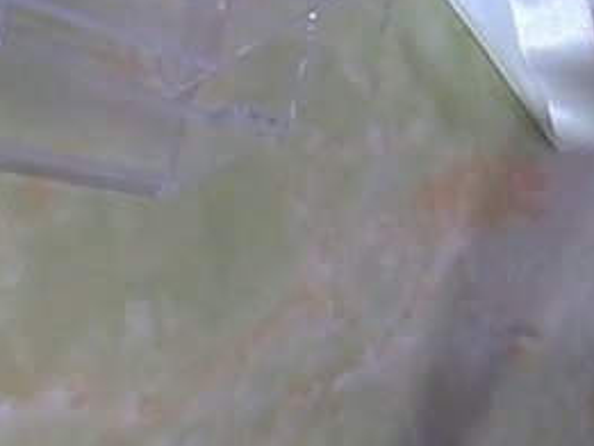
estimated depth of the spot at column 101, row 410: 24.9 centimeters
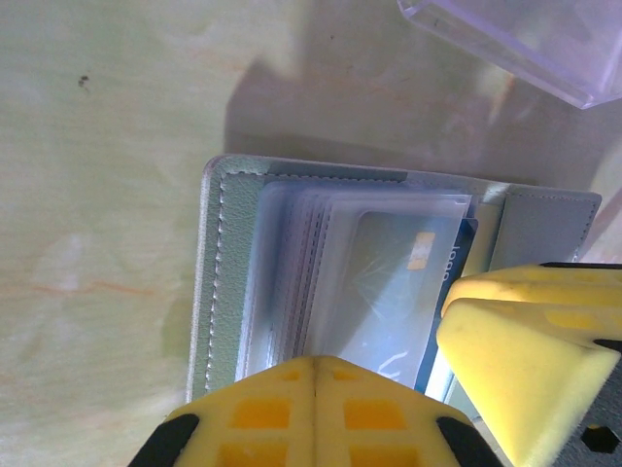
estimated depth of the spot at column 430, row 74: 10.3 centimeters
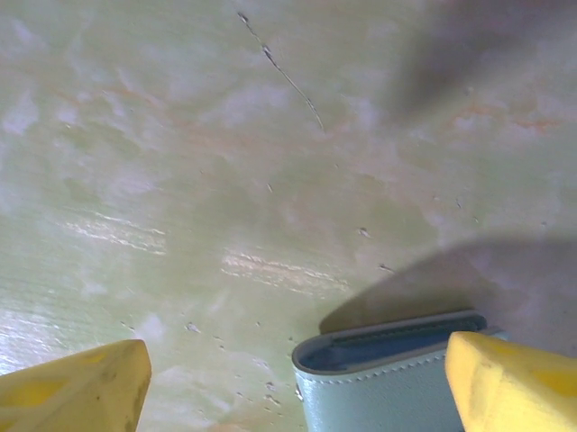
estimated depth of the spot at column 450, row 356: 9.2 centimeters
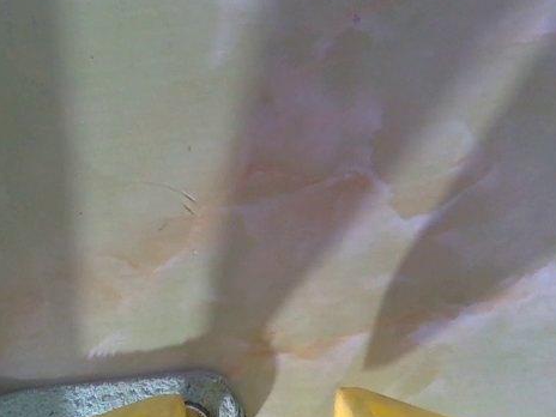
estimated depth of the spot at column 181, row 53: 8.5 centimeters
